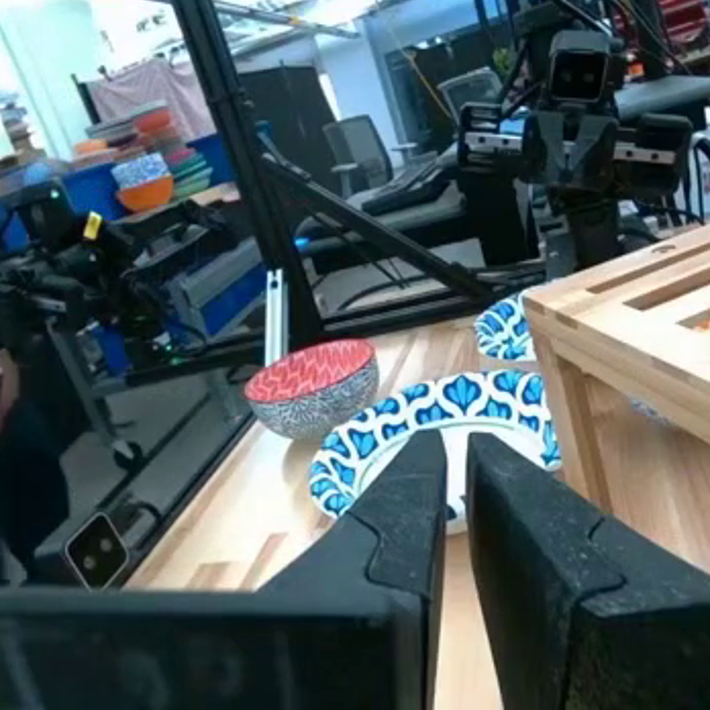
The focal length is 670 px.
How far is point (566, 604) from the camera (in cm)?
6.5
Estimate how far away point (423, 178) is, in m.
1.357
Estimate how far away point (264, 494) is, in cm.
54.4
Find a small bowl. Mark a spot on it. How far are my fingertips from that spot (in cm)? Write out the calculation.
Where the fingertips would meet: at (460, 461), depth ~ 10.9 cm
Small bowl: at (315, 386), depth ~ 57.7 cm
Forward = object depth - fingertip depth = 57.7 - 10.9 = 46.8 cm
Right of the fingertips ~ -8.0 cm
Down from the fingertips ~ 1.5 cm
Total distance = sqrt(forward**2 + right**2 + down**2) = sqrt(46.8**2 + (-8.0)**2 + 1.5**2) = 47.5 cm
